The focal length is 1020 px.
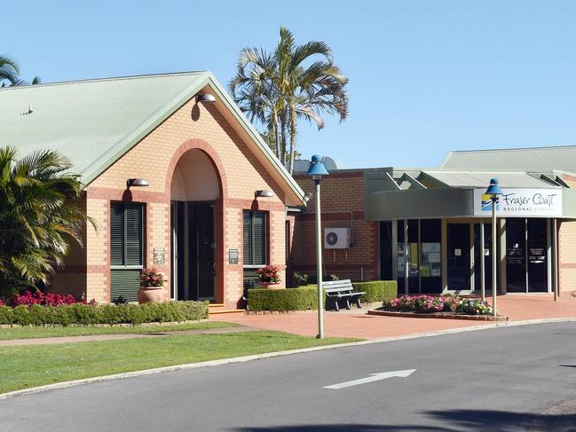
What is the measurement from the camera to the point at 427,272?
37.4 meters

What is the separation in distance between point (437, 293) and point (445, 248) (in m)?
1.66

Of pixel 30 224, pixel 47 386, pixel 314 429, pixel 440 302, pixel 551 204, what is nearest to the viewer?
pixel 314 429

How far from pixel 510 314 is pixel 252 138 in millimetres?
9348

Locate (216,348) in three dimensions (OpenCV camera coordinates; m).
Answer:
(-1.37, 2.55, 19.61)

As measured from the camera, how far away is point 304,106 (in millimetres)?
43969

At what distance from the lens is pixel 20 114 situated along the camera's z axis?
30715mm

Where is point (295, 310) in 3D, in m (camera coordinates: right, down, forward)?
(0.23, 2.79, 29.88)

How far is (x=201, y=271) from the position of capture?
3098 centimetres

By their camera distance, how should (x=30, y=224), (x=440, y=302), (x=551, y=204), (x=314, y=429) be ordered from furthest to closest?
1. (x=551, y=204)
2. (x=440, y=302)
3. (x=30, y=224)
4. (x=314, y=429)

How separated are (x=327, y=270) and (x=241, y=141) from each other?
8.94 metres

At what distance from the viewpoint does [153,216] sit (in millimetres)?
27811

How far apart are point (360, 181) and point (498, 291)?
6678 millimetres

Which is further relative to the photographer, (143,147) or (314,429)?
(143,147)

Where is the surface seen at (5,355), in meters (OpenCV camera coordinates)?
(-4.94, 2.44, 17.83)

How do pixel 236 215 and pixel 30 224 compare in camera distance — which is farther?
pixel 236 215

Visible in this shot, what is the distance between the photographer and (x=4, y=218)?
23981 millimetres

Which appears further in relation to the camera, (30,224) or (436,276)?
(436,276)

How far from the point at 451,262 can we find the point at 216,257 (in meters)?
11.1

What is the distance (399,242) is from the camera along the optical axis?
3747cm

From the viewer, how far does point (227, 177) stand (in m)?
30.4

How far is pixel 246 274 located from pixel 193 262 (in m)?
1.65

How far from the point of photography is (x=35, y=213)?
24.0 meters
